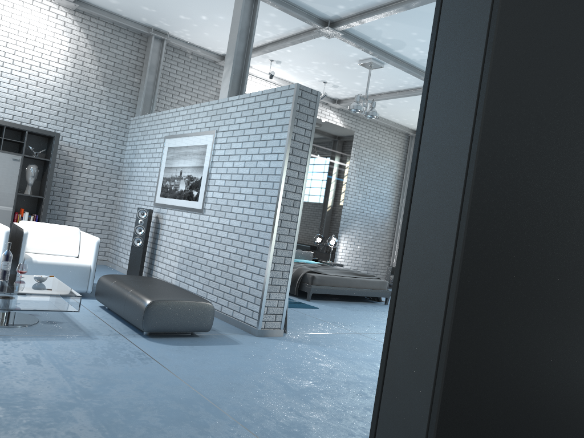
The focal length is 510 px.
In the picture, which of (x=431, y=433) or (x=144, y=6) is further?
(x=144, y=6)

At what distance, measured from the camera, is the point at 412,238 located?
19.4 inches

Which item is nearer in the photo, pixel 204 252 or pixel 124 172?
pixel 204 252

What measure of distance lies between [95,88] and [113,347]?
5.59 meters

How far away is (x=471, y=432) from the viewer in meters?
0.48

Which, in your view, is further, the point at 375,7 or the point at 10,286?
the point at 375,7

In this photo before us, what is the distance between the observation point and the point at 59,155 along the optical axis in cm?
785

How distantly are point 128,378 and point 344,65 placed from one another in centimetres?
692

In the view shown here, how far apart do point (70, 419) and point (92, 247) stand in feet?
10.8

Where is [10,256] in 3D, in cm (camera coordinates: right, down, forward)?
(-229, 30, 412)

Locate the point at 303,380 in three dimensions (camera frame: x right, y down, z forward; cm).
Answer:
(8, 118, 370)

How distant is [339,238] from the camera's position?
1167cm

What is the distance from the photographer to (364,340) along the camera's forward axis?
5533 millimetres

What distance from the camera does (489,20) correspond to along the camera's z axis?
460mm

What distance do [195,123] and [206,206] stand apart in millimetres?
1227

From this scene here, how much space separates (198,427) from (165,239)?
175 inches

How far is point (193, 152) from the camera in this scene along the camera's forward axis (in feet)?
21.2

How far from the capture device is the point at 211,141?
20.1 ft

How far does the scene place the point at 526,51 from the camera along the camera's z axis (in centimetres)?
49

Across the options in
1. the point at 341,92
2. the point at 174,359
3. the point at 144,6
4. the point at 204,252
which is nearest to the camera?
the point at 174,359

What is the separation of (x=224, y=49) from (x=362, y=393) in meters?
6.91

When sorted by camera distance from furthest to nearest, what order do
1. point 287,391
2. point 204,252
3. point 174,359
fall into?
point 204,252 > point 174,359 > point 287,391

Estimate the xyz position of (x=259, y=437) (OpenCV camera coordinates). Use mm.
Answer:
(-169, 1122, 2601)
